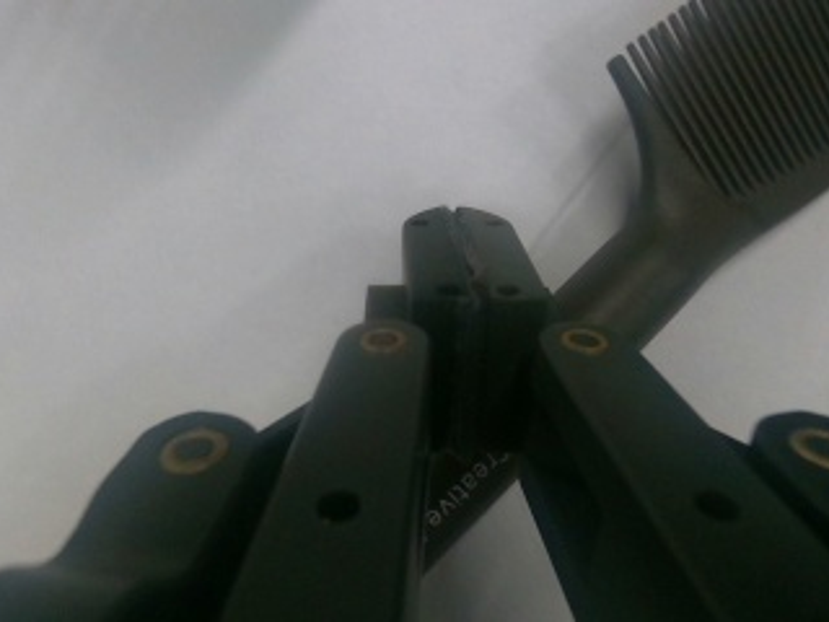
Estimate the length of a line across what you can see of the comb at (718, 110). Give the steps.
Physical size ≈ 4.3 cm
Edge pixels: (650, 29), (800, 208)
Apparent size = sqrt((800 - 650)^2 + (208 - 29)^2) = 234 px
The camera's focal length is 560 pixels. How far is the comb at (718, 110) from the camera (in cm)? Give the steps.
Distance from the camera = focal length * physical size / apparent size = 560 * 4.3 / 234 = 10.3 cm
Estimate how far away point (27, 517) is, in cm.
10.2
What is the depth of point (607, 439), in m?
0.06
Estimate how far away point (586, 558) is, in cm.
6.8
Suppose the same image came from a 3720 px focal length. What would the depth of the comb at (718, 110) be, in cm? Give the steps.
Distance from the camera = focal length * physical size / apparent size = 3720 * 4.3 / 234 = 68.4 cm
